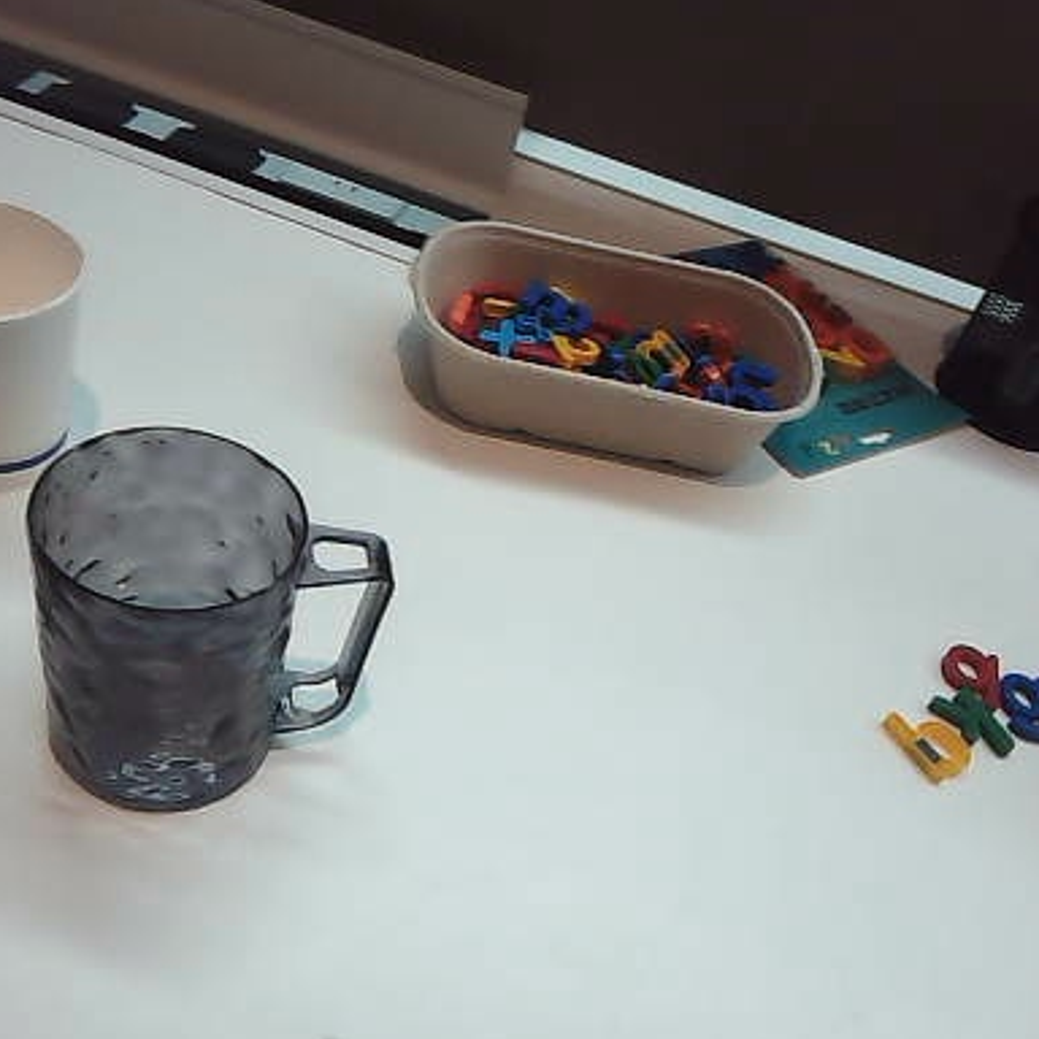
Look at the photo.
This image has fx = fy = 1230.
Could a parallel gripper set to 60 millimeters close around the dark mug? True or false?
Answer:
False
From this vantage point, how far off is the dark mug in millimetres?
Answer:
400 millimeters
